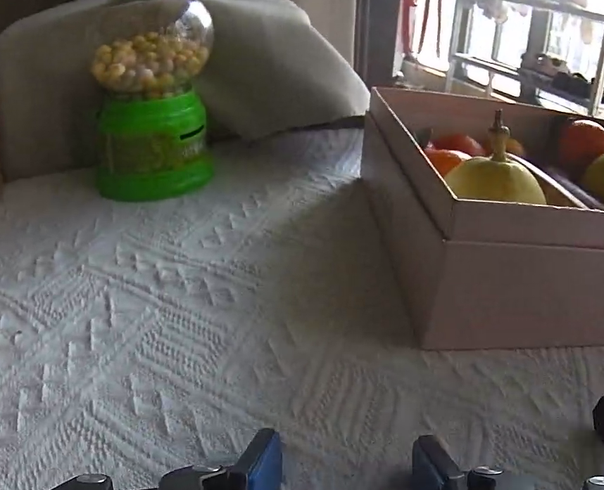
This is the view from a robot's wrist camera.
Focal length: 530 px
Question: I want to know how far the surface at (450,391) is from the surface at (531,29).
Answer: About 263.8 centimetres.

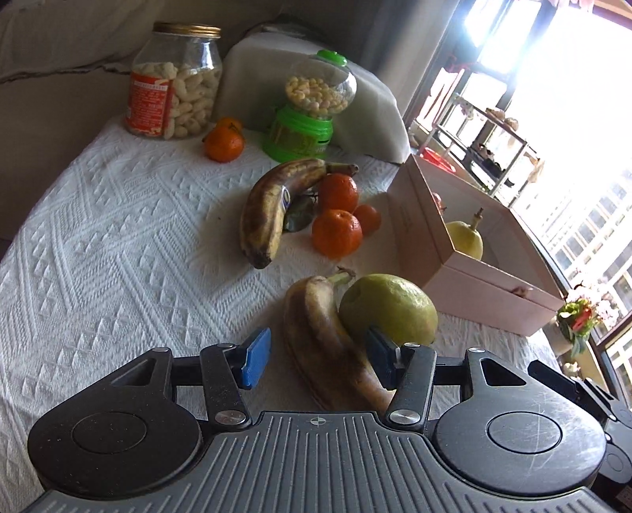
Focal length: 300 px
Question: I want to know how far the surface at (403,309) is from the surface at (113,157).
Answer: About 30.2 centimetres.

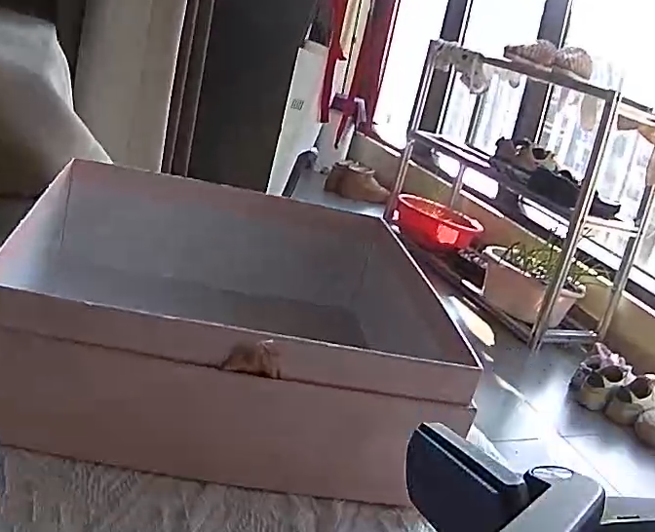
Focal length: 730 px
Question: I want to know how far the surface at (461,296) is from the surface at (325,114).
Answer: About 92.3 centimetres.

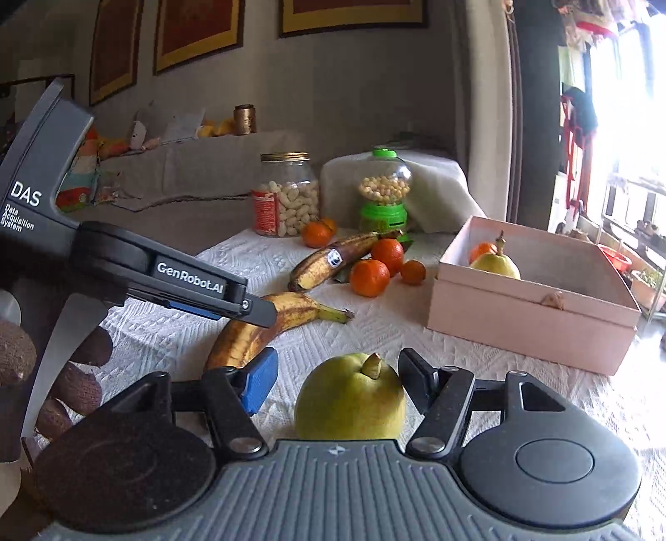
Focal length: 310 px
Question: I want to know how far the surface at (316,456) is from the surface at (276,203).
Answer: About 46.9 centimetres.

